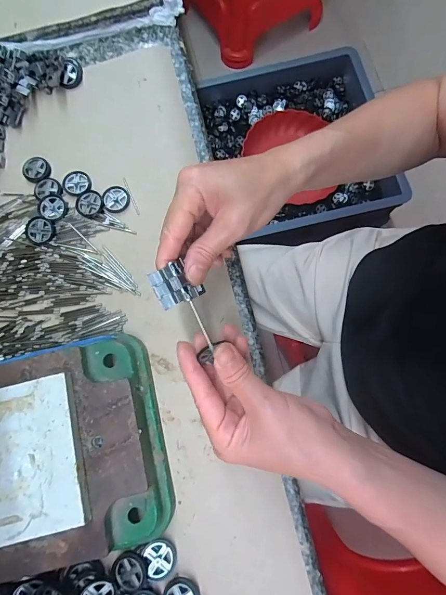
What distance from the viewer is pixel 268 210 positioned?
0.805 ft

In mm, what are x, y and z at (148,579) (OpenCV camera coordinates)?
(-58, 218, 264)

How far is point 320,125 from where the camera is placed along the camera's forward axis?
2.710ft

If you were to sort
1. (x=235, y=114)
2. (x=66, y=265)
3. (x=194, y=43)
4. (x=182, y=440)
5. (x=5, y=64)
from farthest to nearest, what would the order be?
(x=194, y=43), (x=235, y=114), (x=5, y=64), (x=66, y=265), (x=182, y=440)

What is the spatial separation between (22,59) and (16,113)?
0.06m

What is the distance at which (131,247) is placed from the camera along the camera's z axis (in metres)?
0.34

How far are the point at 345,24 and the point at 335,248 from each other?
1548 millimetres

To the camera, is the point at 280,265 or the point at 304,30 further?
the point at 304,30

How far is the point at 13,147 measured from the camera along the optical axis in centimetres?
36.8

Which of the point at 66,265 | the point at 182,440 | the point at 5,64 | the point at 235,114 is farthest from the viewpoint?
the point at 235,114

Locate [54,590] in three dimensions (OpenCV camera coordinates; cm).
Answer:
(-12.5, 21.9, 25.5)

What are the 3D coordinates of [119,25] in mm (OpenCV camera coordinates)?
(-117, -309, 388)

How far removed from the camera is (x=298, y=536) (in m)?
0.28

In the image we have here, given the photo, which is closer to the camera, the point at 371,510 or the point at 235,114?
the point at 371,510

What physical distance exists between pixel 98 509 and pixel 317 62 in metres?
0.95

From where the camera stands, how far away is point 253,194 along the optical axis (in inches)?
9.24

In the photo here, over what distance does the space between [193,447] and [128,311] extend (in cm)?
13.5

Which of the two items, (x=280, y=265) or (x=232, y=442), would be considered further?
(x=280, y=265)

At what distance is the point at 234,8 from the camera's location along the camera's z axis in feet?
3.59

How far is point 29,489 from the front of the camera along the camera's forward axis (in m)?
0.24

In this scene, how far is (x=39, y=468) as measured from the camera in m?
0.25

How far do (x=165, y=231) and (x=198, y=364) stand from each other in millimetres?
97

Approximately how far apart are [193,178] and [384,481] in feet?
0.79
